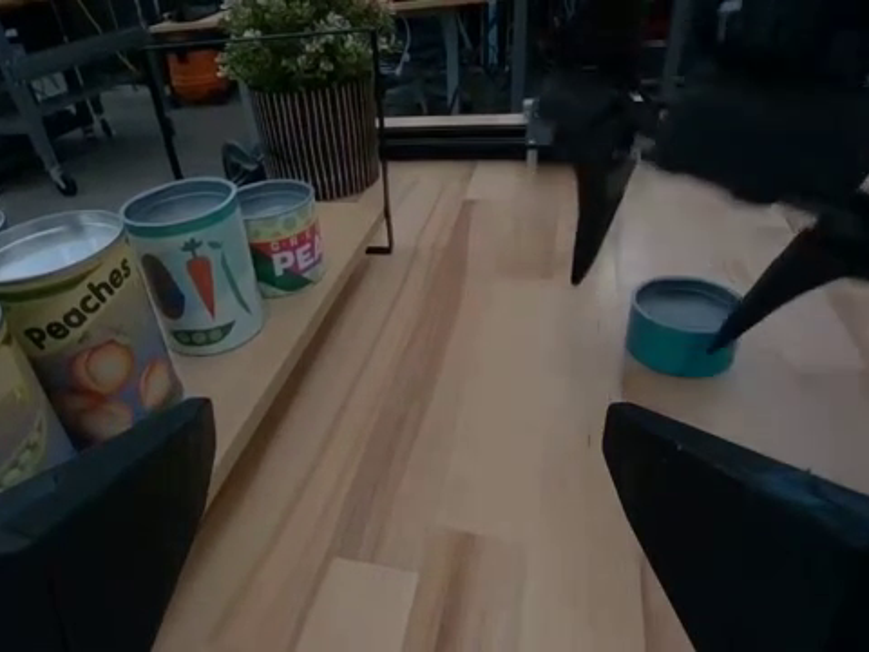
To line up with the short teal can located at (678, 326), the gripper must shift right.
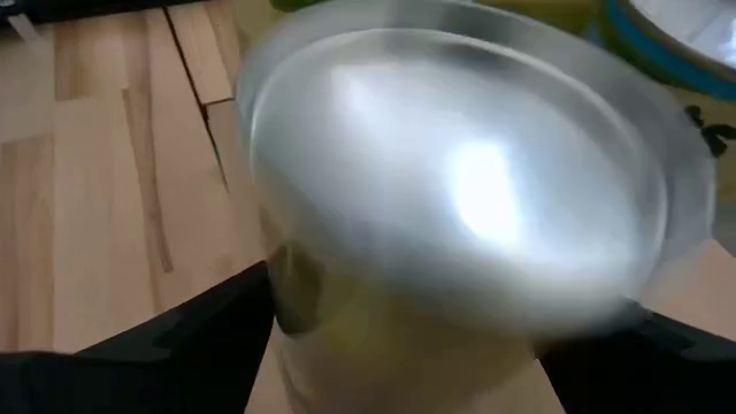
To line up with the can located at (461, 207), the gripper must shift right.
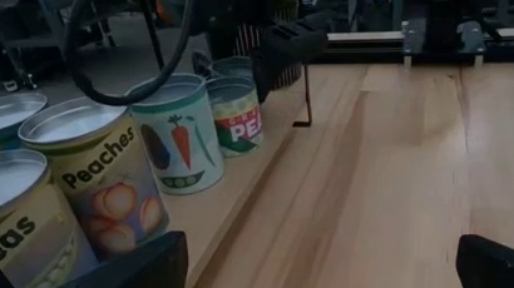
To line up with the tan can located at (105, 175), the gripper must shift left.
